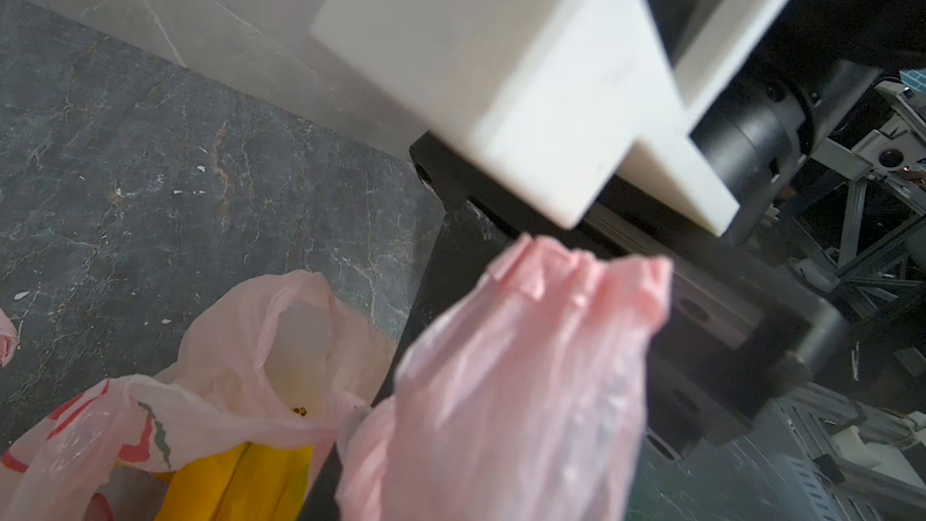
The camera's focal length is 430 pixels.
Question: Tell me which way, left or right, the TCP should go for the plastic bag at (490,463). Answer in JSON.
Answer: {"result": "right"}

